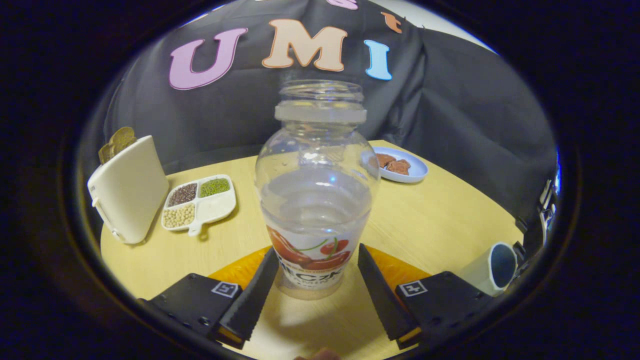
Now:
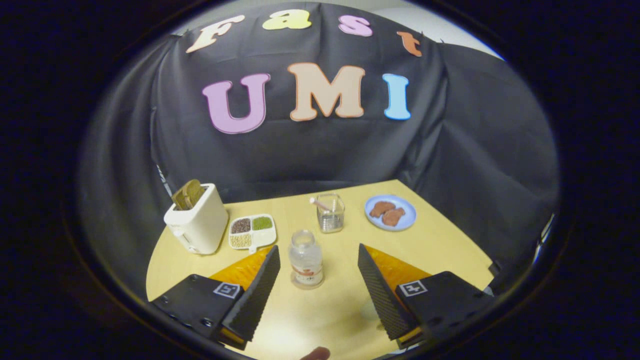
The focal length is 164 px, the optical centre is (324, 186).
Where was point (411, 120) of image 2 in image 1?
[392, 82]
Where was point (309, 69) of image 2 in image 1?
[291, 24]
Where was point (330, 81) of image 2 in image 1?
[311, 36]
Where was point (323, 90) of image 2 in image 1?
[303, 42]
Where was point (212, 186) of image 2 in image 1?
[148, 137]
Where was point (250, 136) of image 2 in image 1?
[210, 90]
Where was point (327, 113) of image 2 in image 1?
[304, 63]
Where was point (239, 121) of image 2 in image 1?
[200, 74]
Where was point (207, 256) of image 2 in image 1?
[137, 248]
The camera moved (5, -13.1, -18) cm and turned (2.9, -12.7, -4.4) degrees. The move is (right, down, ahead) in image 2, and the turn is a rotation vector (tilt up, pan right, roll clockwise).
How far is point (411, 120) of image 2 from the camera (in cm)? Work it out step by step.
In image 1: (392, 82)
Lens distortion: too large to triangulate
Depth ≈ 73.8 cm
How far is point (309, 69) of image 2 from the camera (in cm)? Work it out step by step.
In image 1: (291, 24)
Lens distortion: too large to triangulate
Depth ≈ 49.9 cm
